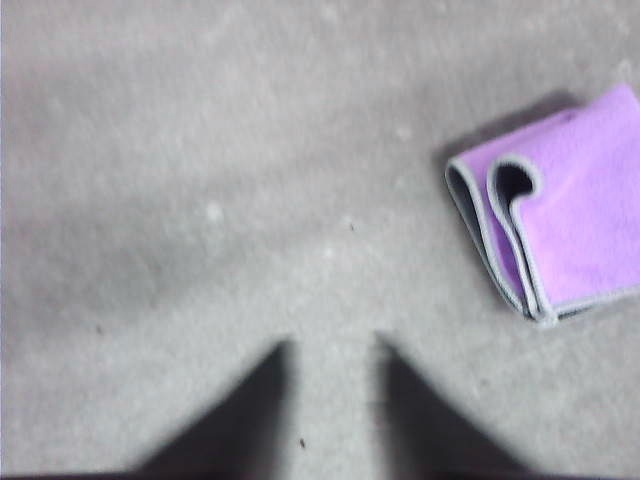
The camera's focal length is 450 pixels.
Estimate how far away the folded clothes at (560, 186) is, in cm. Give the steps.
True size: about 12.3 cm
Endpoints: (534, 122), (608, 301)
Apparent size = sqrt((608 - 534)^2 + (301 - 122)^2) = 194 px
Depth = focal length * true size / apparent size = 450 * 12.3 / 194 = 28.5 cm
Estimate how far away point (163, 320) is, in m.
0.249
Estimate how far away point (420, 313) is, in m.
0.276
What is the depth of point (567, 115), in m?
0.301
